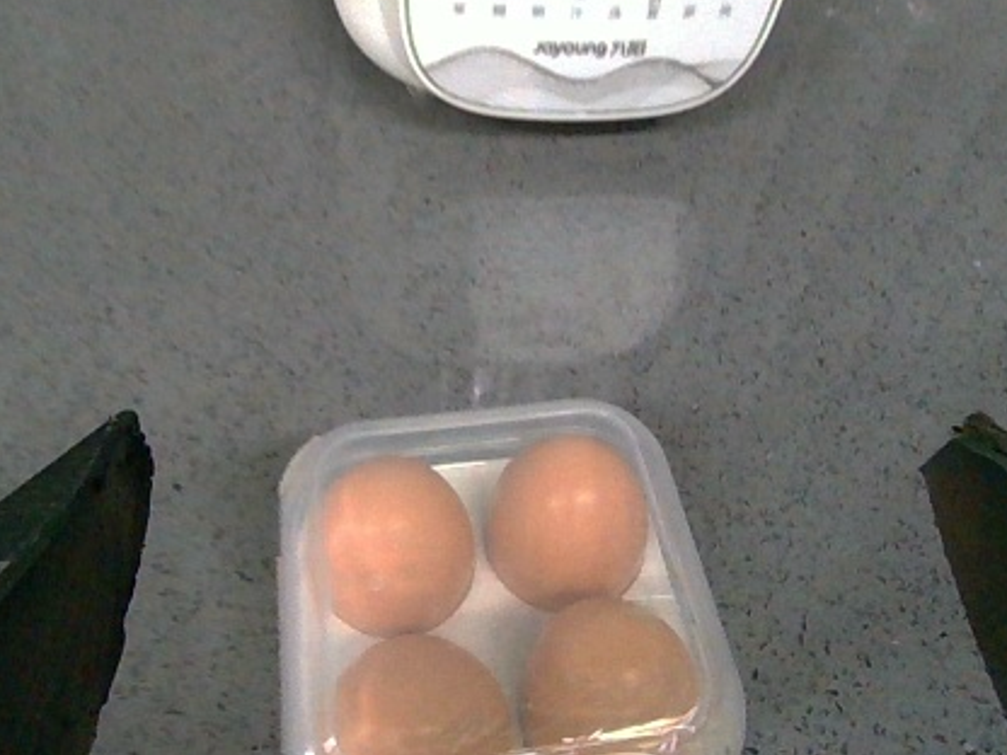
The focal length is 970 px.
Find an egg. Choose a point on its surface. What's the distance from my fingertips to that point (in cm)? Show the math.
Where the fingertips would meet: at (541, 450), depth ≈ 10.2 cm
Egg: at (567, 516), depth ≈ 23.3 cm
Ahead = object depth - fingertip depth = 23.3 - 10.2 = 13.1 cm
Right of the fingertips ≈ 1.8 cm
Down from the fingertips ≈ 4.4 cm
Total distance = sqrt(ahead^2 + right^2 + down^2) = sqrt(13.1^2 + 1.8^2 + 4.4^2) = 13.9 cm
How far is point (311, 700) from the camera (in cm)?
20.3
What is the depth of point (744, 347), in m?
0.35
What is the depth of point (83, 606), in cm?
8.4
